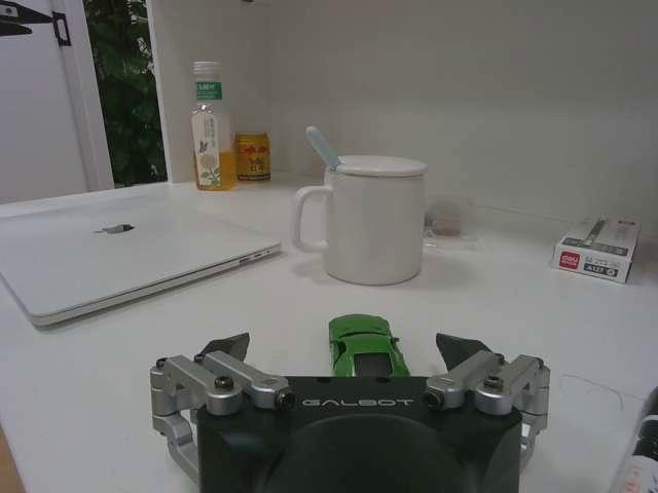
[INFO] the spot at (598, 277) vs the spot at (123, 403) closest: spot at (123, 403)
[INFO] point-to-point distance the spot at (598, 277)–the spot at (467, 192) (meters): 0.279
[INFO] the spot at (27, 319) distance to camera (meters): 0.278
